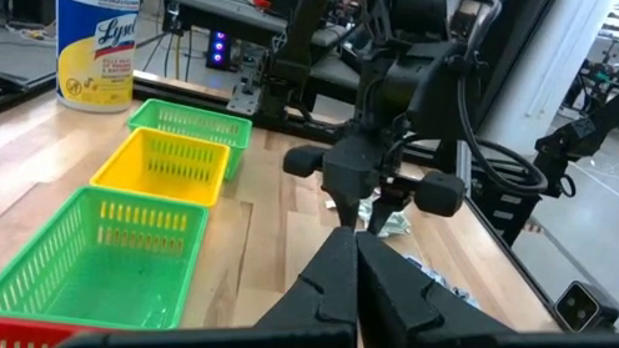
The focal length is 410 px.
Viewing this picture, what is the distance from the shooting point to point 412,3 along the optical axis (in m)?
0.395

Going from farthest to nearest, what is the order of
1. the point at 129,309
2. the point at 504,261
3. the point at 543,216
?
the point at 543,216, the point at 504,261, the point at 129,309

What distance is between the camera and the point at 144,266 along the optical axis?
1.333 feet

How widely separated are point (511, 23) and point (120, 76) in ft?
2.343

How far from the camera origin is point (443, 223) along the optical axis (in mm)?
655

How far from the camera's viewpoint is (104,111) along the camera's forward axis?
0.696 meters

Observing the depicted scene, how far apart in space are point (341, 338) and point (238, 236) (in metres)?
0.474

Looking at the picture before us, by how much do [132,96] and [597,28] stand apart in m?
4.025

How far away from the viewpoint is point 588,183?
392.9 cm

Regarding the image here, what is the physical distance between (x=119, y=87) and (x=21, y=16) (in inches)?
155.63

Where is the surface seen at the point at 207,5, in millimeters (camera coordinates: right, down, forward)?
(-286, -474, 1145)

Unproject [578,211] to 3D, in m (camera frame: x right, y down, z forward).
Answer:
(2.210, 0.308, 3.219)

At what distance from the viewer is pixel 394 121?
1.352 feet

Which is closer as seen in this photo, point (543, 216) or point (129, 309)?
point (129, 309)

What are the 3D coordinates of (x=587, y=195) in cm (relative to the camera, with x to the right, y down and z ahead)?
(256.5, 19.6, 361.6)

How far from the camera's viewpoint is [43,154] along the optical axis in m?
0.544

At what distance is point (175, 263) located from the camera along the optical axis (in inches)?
16.51

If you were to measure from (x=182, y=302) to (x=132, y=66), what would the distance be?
1.792 ft

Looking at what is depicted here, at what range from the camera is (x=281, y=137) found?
2.679 ft

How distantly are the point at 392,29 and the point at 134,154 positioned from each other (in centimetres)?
34.6

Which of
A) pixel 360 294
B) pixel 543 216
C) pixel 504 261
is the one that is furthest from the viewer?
pixel 543 216

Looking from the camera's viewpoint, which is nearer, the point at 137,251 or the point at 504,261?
the point at 137,251

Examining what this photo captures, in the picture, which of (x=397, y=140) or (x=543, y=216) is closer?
(x=397, y=140)
